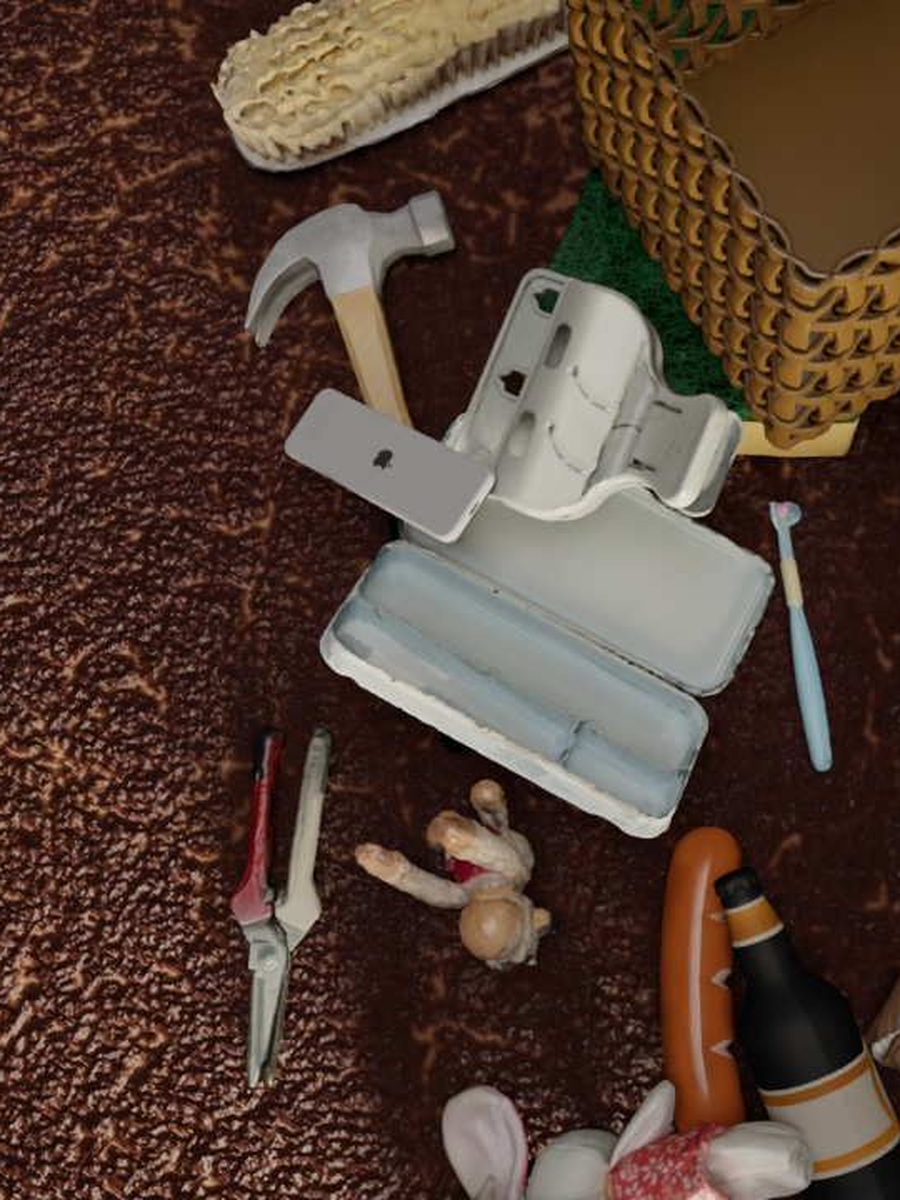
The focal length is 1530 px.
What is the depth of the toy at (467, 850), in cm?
82.0
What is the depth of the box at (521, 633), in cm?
82.9
